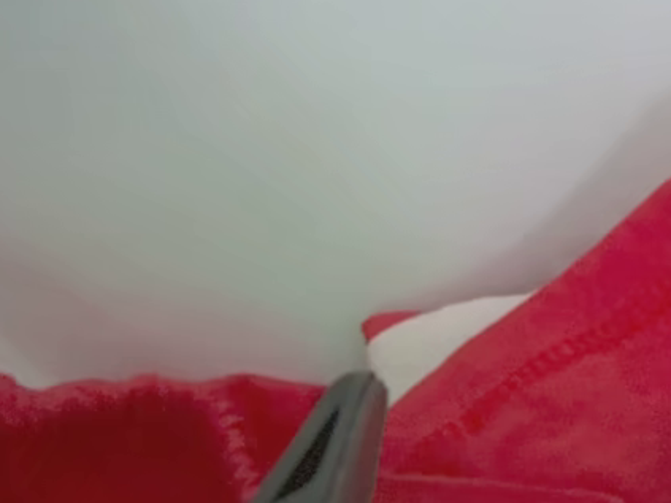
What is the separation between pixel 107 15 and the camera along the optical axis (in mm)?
150

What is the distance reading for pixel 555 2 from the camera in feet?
0.484

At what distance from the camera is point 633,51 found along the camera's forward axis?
5.84 inches

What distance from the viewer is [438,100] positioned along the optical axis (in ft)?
0.509

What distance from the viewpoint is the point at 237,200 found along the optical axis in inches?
6.38

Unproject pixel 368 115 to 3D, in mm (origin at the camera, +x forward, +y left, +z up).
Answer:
(157, -7, 26)

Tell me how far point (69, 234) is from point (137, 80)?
1.27 inches

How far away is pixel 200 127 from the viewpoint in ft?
0.517

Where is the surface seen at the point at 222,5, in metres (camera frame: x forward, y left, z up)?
(0.150, 0.019, 0.043)

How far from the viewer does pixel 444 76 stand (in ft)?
0.504

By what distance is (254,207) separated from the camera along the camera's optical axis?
0.533ft

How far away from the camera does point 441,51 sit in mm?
152

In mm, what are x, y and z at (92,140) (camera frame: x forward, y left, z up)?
(157, 43, 20)
